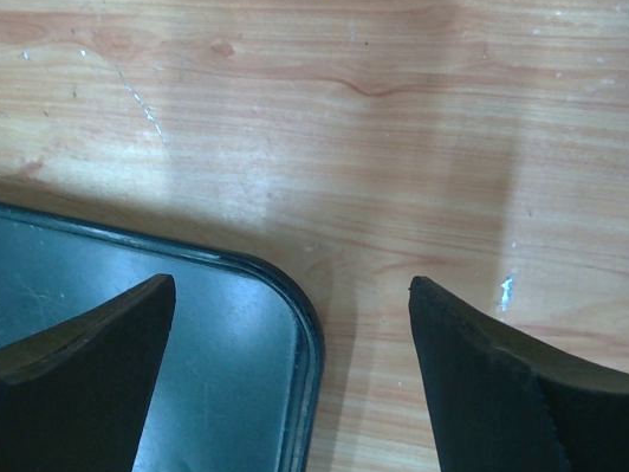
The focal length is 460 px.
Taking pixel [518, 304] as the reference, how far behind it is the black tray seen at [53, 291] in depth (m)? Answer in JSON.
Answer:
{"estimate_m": 0.046}
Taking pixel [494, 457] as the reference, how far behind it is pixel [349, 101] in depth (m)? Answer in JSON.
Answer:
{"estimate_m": 0.087}
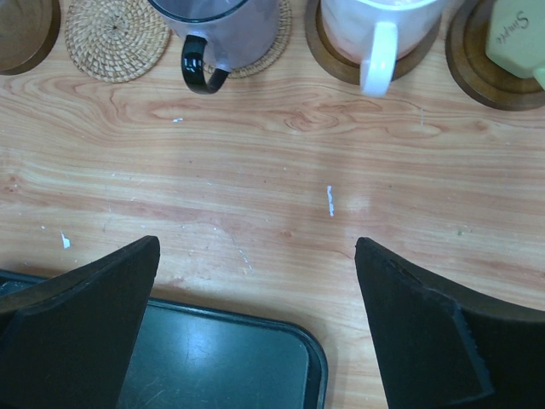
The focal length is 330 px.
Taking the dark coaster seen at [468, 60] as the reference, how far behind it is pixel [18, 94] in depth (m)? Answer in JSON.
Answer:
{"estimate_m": 0.064}
